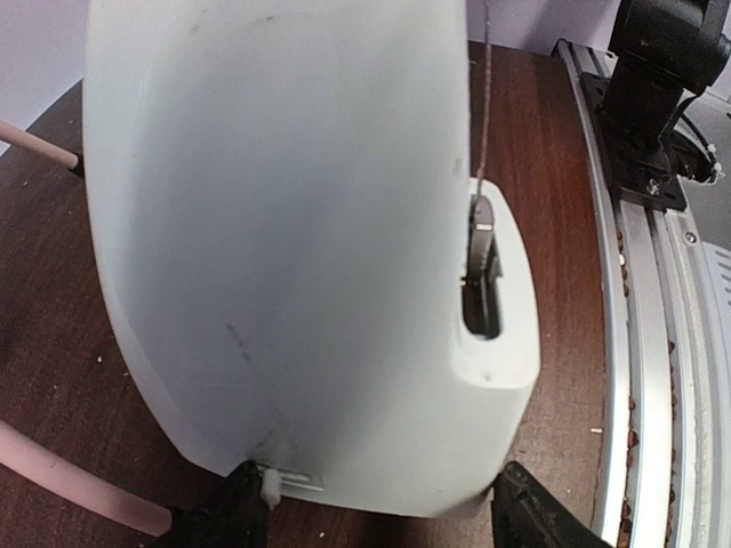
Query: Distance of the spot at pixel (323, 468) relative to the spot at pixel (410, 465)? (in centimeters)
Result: 2.2
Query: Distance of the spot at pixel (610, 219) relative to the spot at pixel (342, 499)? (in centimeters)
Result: 24.0
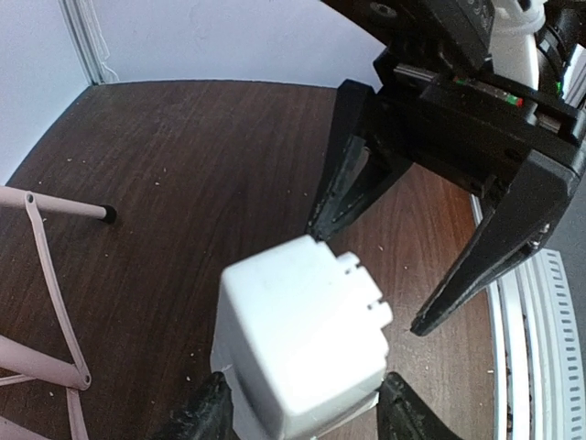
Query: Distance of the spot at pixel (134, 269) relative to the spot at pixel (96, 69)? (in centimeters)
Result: 54.0
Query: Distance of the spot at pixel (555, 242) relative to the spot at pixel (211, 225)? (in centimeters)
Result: 42.6
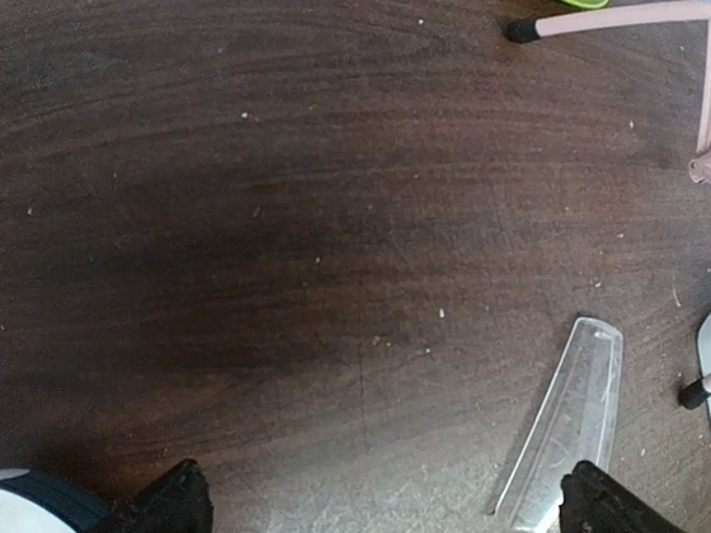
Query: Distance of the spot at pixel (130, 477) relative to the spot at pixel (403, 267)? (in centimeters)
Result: 17.9
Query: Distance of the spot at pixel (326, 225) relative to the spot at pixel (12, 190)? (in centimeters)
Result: 18.1
